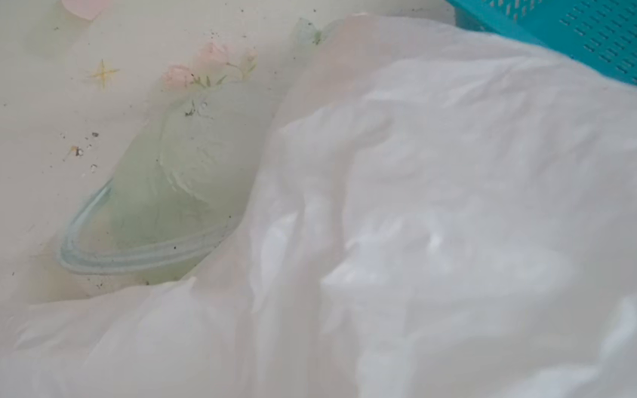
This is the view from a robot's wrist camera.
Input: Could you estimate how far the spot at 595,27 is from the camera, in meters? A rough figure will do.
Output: 0.46
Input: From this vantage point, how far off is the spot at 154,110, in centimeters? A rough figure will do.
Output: 44
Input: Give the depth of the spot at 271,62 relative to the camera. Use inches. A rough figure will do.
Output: 18
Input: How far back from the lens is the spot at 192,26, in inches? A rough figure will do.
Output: 19
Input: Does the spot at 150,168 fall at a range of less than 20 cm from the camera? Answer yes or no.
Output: no
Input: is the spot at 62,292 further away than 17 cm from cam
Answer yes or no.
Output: yes
